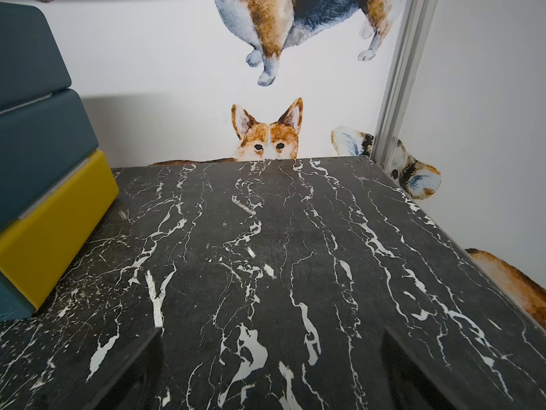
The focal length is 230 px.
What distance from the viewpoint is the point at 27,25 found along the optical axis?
0.774 feet

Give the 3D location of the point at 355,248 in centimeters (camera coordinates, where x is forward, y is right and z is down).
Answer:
(28.2, 10.2, 5.1)

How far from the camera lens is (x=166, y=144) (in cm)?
48.0

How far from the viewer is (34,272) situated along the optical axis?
0.215 m

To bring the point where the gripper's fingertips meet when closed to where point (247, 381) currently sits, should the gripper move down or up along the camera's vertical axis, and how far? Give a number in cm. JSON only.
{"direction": "down", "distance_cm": 7.5}

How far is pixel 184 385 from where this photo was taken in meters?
0.173

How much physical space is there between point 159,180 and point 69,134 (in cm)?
14.7

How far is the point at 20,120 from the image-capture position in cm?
21.6

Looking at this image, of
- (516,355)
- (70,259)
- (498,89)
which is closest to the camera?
(516,355)

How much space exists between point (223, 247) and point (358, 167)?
307 millimetres

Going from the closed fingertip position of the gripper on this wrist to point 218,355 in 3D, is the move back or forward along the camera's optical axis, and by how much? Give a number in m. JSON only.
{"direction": "forward", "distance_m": 0.094}

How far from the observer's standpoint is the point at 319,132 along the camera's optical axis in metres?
0.501

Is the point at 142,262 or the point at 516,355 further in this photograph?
the point at 142,262

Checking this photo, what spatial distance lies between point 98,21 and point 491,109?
591mm

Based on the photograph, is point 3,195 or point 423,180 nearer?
point 3,195

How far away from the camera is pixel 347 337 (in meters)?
0.200

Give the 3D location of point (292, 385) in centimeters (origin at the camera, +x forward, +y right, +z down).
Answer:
(17.2, 1.5, 12.8)

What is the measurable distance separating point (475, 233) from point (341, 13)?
0.396m

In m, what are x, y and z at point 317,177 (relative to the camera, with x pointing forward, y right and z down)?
(0.422, 0.082, -0.047)

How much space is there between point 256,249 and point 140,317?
0.133 meters

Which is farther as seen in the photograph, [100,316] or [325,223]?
[325,223]

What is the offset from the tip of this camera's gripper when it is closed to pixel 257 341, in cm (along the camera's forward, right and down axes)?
(10.3, -1.4, 5.9)

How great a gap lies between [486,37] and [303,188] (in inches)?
11.82

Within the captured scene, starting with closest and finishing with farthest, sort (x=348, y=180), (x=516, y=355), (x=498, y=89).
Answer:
(x=516, y=355) < (x=498, y=89) < (x=348, y=180)

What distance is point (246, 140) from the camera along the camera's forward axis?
491 mm

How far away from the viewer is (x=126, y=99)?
0.433 m

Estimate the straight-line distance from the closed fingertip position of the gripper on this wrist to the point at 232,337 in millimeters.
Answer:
126
